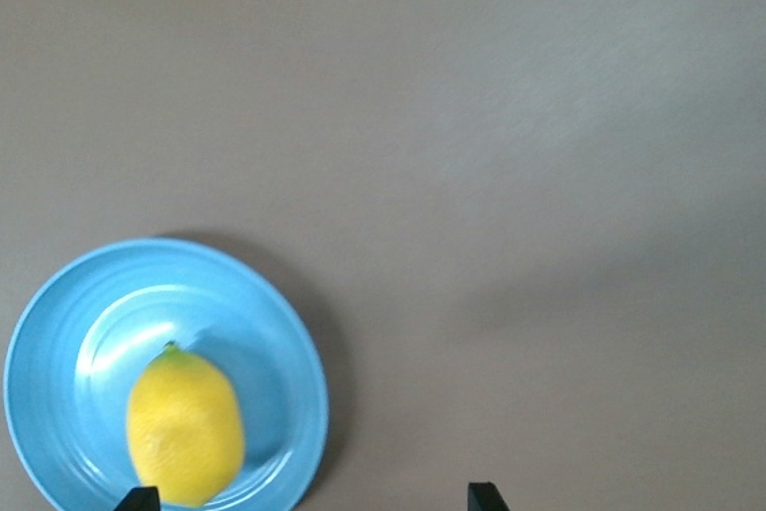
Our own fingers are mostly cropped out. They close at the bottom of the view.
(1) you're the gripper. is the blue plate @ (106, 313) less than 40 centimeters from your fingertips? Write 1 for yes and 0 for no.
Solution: 1
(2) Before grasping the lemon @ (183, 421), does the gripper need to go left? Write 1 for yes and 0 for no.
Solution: 1
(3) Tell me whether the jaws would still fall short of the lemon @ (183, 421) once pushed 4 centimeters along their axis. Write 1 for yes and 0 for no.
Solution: 1
